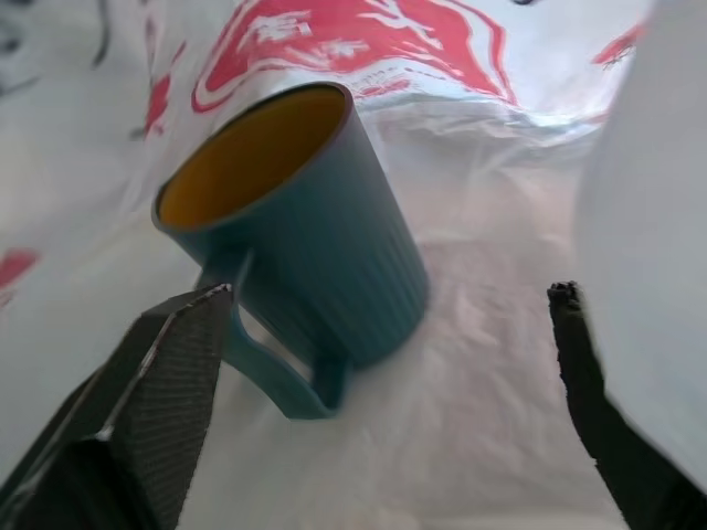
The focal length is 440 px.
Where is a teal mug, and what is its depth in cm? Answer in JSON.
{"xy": [283, 207], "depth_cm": 11.4}
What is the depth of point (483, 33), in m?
0.26
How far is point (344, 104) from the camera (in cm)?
12.9
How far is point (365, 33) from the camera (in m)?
0.26
